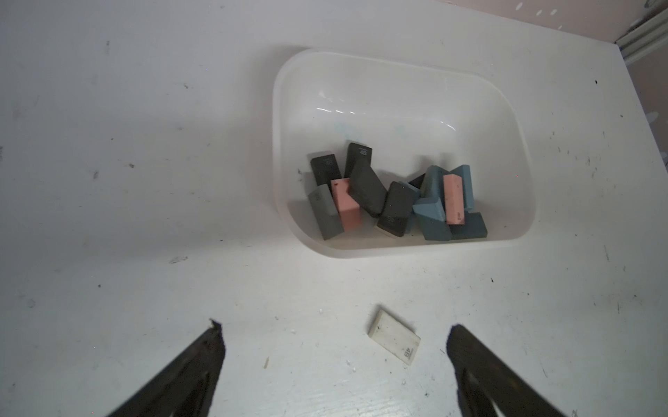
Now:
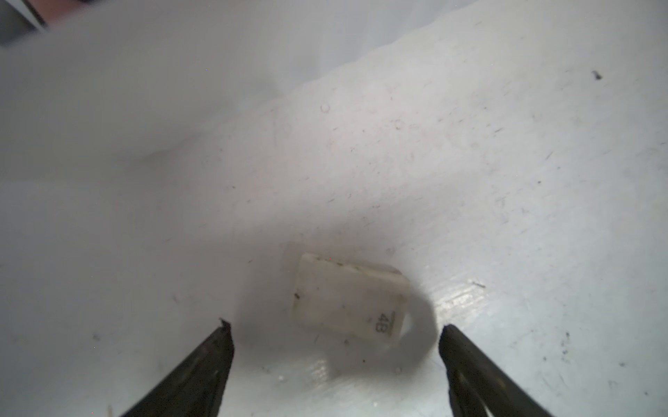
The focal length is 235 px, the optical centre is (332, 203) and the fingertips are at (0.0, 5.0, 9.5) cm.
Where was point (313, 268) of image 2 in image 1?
[387, 318]
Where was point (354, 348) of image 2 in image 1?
[388, 364]
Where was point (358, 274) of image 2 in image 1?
[402, 328]
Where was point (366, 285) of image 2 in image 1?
[404, 333]
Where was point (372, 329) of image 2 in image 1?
[403, 354]
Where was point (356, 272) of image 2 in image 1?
[402, 327]
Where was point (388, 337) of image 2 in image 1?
[408, 359]
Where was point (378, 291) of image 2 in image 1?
[408, 337]
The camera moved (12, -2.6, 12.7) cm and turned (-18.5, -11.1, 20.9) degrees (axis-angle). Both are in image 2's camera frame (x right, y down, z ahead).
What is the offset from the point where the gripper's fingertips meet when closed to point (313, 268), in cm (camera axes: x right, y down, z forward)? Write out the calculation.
In image 1: (387, 318)
Lens distortion: small
Corrected for the turn = (387, 318) rotated by (18.5, 11.1, -20.9) degrees = (455, 207)
Shift in x = 455 − 313 = 142 px
Pixels from centre = 455 − 332 = 123 px
Depth = (focal length × move right − pixels from centre × move ahead) ÷ shift = (235 × 12 − 123 × 12.7) ÷ 142 = (2820 − 1562.1) ÷ 142 = 1257.9 ÷ 142 = 8.9 cm
Right of the camera ≈ -0.7 cm
Down from the camera ≈ 2.3 cm
From the fingertips = (right, down, depth) − fingertips = (-0.7, 2.3, 8.9) − (0.0, 5.0, 9.5) = (-0.7, -2.7, -0.6) cm
Between the fingers? no
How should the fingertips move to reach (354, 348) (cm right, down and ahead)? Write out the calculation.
In image 1: (388, 364)
Lens distortion: small
Corrected for the turn = (388, 364) rotated by (18.5, 11.1, -20.9) degrees = (466, 244)
Shift in x = 466 − 354 = 112 px
Pixels from centre = 466 − 332 = 134 px
Depth = (focal length × move right − pixels from centre × move ahead) ÷ shift = (235 × 12 − 134 × 12.7) ÷ 112 = (2820 − 1701.8) ÷ 112 = 1118.2 ÷ 112 = 10.0 cm
Right of the camera ≈ 0.9 cm
Down from the camera ≈ 5.8 cm
From the fingertips = (right, down, depth) − fingertips = (0.9, 5.8, 10.0) − (0.0, 5.0, 9.5) = (0.9, 0.8, 0.5) cm
Between the fingers? yes
